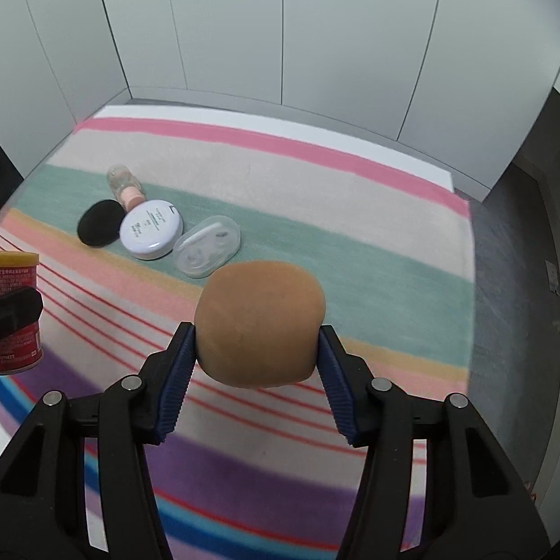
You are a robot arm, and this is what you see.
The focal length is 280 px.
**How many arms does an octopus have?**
An octopus has eight arms.

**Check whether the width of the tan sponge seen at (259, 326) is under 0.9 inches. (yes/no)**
no

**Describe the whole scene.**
A black two-fingered gripper is holding a rounded tan object above a striped, multicolored cloth. A few small items, including a white round container, a black disc and a clear oval case, sit together on the cloth. Pale cabinet-like panels stand behind it, and part of a red can with a yellow rim shows at the left edge.

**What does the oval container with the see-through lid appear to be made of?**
It appears to be made of clear plastic.

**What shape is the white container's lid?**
Round, like a disc.

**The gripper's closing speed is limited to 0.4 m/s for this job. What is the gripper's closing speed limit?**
The gripper's closing speed limit is 0.4 m/s.

